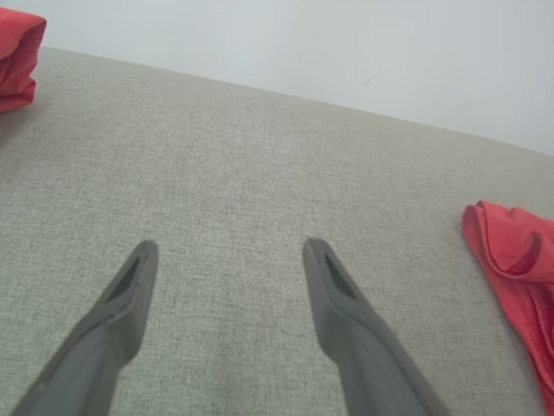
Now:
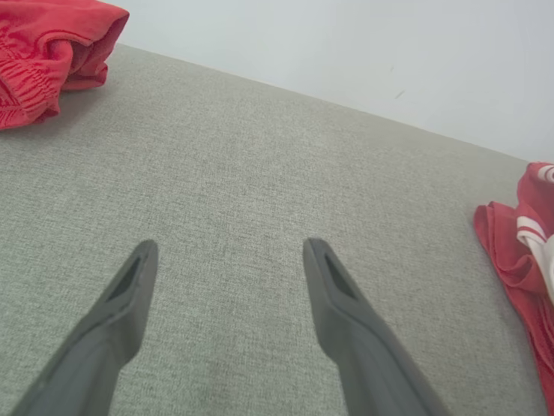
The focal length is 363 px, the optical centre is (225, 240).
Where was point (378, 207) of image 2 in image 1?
[353, 221]
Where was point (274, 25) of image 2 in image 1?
[230, 16]
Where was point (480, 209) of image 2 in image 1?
[469, 210]
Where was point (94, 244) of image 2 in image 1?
[13, 311]
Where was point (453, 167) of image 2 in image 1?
[431, 160]
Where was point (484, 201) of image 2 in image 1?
[470, 200]
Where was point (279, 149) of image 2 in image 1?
[237, 162]
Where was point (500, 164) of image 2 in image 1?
[480, 151]
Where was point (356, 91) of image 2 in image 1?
[323, 81]
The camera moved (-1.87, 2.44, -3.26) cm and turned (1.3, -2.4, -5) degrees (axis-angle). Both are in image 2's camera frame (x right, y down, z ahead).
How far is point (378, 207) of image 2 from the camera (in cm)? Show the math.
In image 1: (353, 221)
Lens distortion: small
Without the rotation = (353, 221) rotated by (-1.3, 2.4, 5) degrees = (371, 241)
Shift in y = 241 − 207 = 34 px
Pixels from centre = 241 − 240 = 1 px
Depth = (focal length × move down − pixels from centre × move ahead) ÷ shift = (363 × 2.44 − 1 × (-3.26)) ÷ 34 = (885.72 − (-3.26)) ÷ 34 = 888.98 ÷ 34 = 26.1 cm
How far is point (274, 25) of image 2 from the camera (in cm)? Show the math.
In image 1: (230, 16)
Lens distortion: small
Without the rotation = (230, 16) rotated by (-1.3, 2.4, 5) degrees = (264, 29)
Shift in x = 264 − 274 = -10 px
Pixels from centre = 264 − 225 = 39 px
Depth = (focal length × move right − pixels from centre × move ahead) ÷ shift = (363 × (-1.87) − 39 × (-3.26)) ÷ (-10) = (-678.81 − (-127.14)) ÷ (-10) = -551.67 ÷ (-10) = 55.2 cm
